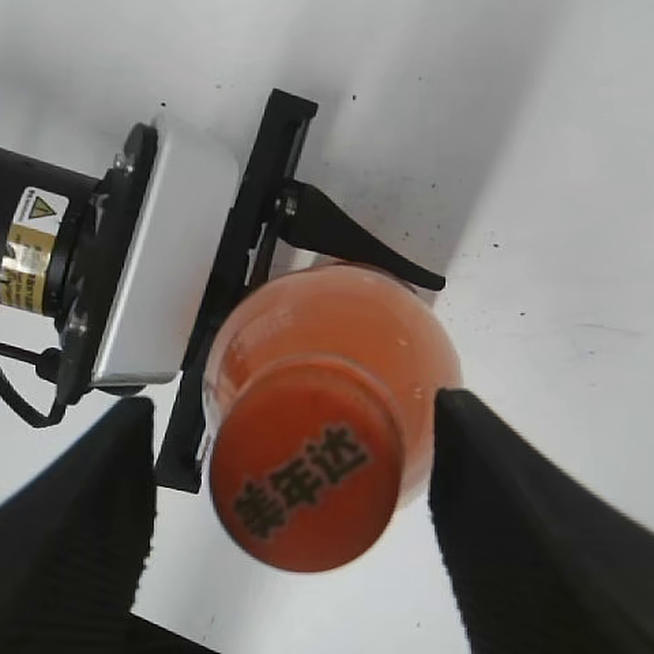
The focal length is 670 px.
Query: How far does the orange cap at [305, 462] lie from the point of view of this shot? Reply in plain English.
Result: Looking through the camera, the orange cap at [305, 462] is about 0.093 m away.
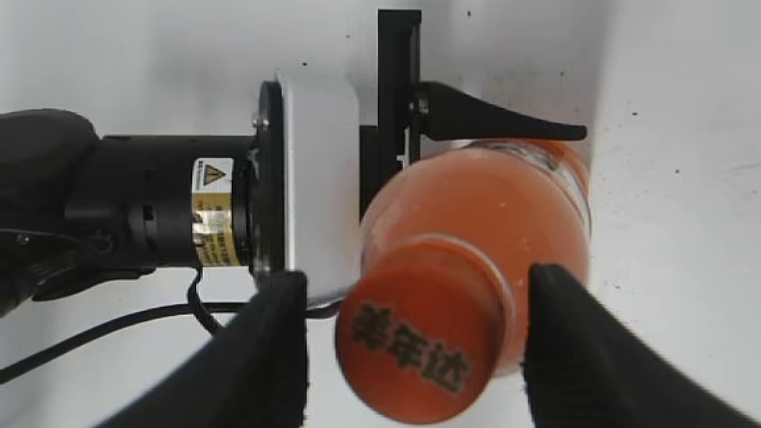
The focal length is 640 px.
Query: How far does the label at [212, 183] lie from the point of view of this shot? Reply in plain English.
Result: Looking through the camera, the label at [212, 183] is about 0.248 m away.
